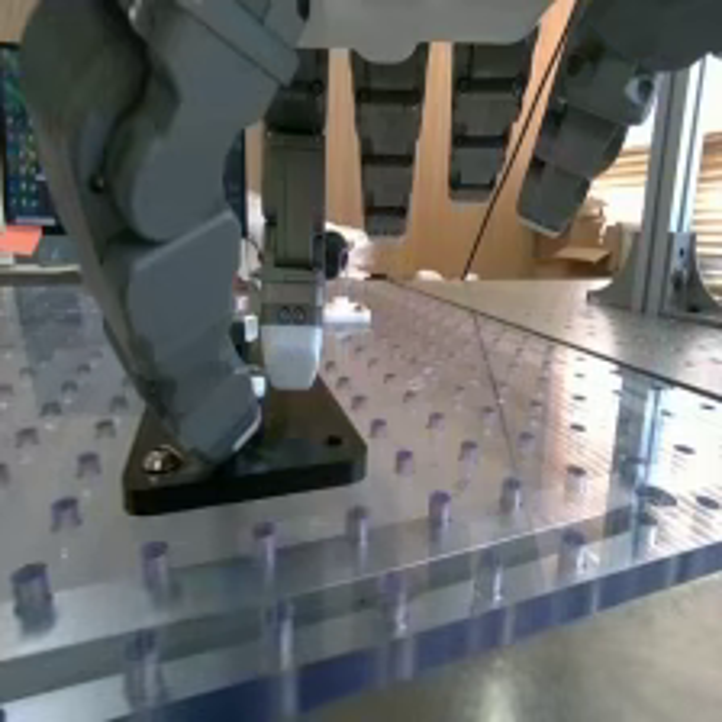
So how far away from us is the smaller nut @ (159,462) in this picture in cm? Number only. 11.9
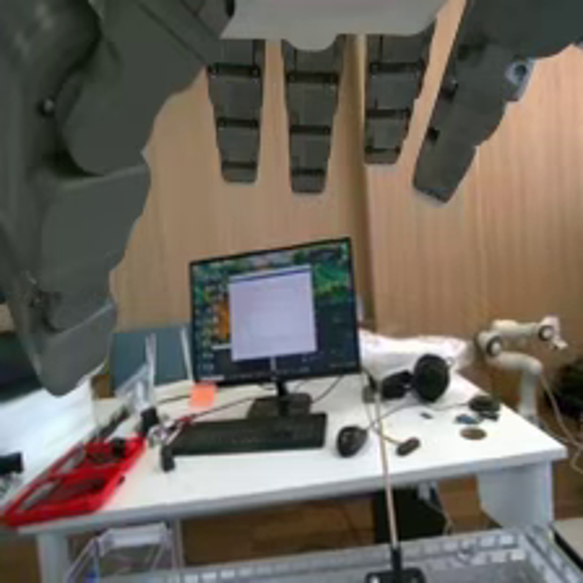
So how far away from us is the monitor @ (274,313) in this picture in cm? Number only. 112.2
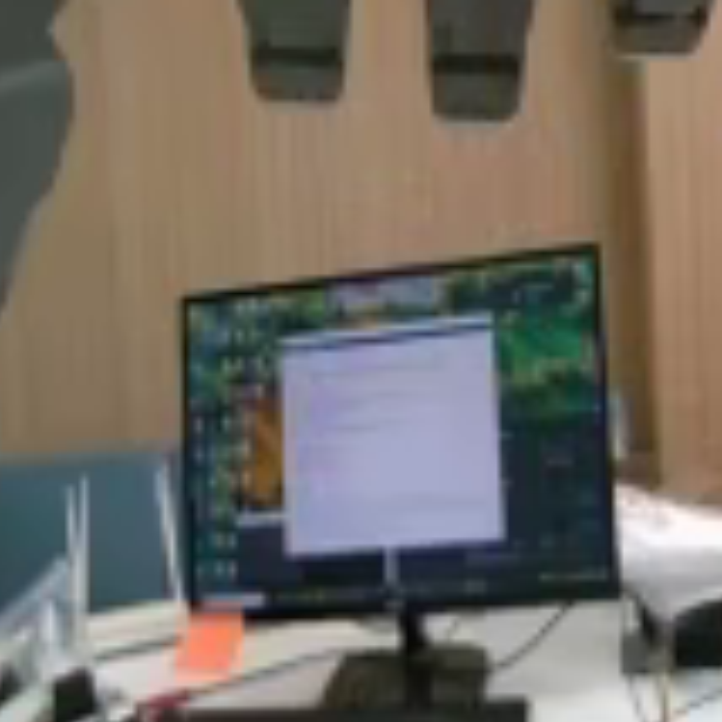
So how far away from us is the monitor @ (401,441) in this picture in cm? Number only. 112.1
